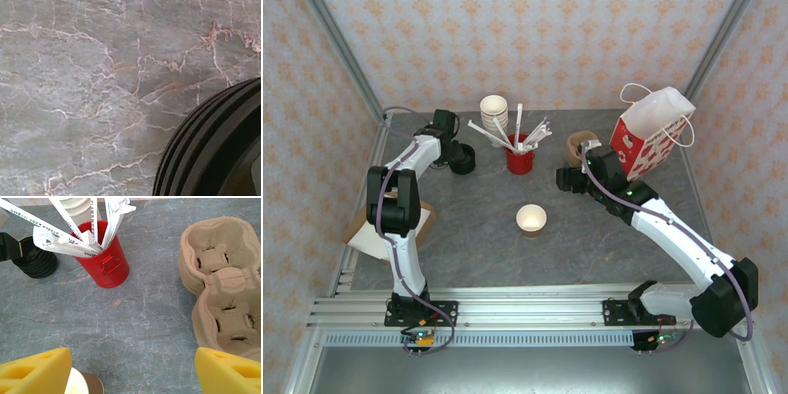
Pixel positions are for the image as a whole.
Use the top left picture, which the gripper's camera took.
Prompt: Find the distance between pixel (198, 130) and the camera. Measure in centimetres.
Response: 11.1 centimetres

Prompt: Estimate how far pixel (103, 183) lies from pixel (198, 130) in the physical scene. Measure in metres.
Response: 0.060 metres

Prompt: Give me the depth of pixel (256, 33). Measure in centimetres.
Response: 14.8 centimetres

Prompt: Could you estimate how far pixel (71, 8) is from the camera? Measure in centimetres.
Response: 15.7 centimetres

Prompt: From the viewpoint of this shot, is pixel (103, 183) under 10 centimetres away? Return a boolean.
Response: False

